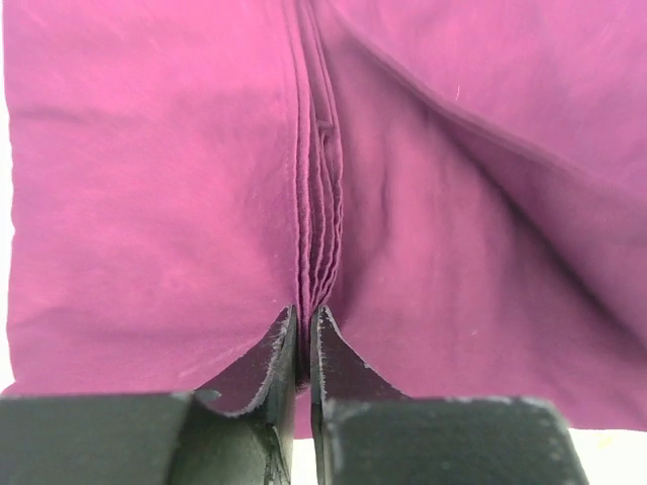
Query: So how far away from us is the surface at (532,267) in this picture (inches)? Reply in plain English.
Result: In this image, the depth of the surface at (532,267) is roughly 8.2 in.
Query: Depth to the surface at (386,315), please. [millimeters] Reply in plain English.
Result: Along the camera's viewing axis, the surface at (386,315) is 192 mm out.
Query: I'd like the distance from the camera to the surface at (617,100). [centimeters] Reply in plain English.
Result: The surface at (617,100) appears at a camera distance of 22.0 cm.
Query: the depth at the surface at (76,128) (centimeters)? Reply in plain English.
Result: Seen from the camera, the surface at (76,128) lies at a depth of 19.8 cm.
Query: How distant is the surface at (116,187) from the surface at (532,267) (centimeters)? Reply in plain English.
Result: The surface at (532,267) and the surface at (116,187) are 21.7 cm apart.
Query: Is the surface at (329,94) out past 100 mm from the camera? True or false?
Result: true
